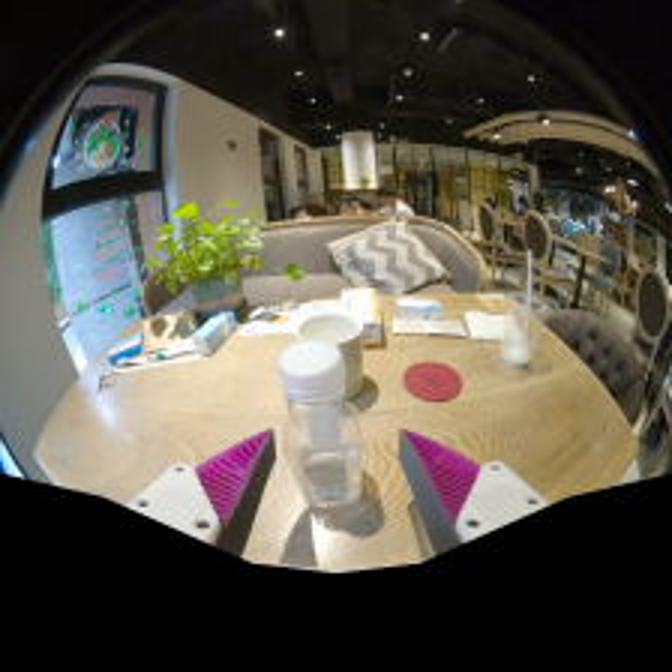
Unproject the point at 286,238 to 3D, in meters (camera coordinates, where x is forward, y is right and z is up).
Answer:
(1.467, -0.296, 0.574)

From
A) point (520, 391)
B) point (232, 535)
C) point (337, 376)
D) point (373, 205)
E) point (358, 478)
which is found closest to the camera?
point (232, 535)

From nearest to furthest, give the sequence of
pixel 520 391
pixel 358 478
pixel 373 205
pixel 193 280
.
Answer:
pixel 358 478 → pixel 520 391 → pixel 193 280 → pixel 373 205

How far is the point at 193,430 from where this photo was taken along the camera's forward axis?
300 millimetres

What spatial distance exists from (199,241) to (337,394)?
0.507 meters

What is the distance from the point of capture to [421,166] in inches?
194.65

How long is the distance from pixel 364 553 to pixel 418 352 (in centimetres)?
33.2

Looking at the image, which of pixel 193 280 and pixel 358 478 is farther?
pixel 193 280

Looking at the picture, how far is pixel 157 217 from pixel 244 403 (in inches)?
73.28

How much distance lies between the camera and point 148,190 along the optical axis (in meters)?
1.225

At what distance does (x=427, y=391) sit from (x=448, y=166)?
6.539 meters

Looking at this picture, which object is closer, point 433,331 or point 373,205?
point 433,331

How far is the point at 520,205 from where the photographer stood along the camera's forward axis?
123.81 inches

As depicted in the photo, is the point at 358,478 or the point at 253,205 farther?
the point at 253,205

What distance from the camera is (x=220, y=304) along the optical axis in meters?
0.559

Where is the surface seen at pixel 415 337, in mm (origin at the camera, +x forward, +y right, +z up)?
(473, 147, -4)

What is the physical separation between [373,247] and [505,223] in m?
3.026

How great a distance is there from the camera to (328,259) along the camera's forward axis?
1493 mm

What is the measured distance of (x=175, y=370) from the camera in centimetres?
42.7

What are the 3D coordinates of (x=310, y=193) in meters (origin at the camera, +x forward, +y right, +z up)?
(5.174, -0.572, 3.122)

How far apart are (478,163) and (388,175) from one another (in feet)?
7.673

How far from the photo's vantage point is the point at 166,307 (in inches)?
48.54

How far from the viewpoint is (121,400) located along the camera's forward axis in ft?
1.129
